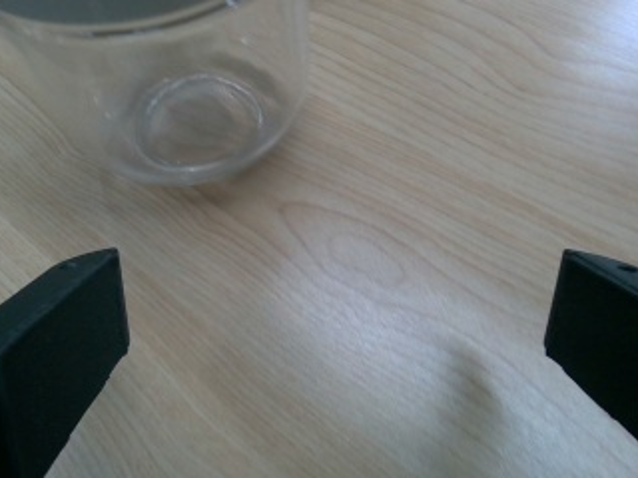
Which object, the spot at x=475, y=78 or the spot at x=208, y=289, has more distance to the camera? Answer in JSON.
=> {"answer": "spot at x=475, y=78"}
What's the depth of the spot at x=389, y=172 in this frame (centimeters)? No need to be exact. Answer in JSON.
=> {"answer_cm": 15}
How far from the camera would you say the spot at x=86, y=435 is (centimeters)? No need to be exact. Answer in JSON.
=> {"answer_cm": 11}
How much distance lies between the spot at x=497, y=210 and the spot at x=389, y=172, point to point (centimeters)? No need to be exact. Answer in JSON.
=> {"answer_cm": 4}
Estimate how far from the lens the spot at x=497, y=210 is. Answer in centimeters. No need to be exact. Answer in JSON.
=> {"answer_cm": 14}
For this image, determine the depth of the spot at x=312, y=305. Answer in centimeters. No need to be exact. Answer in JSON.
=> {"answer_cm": 13}
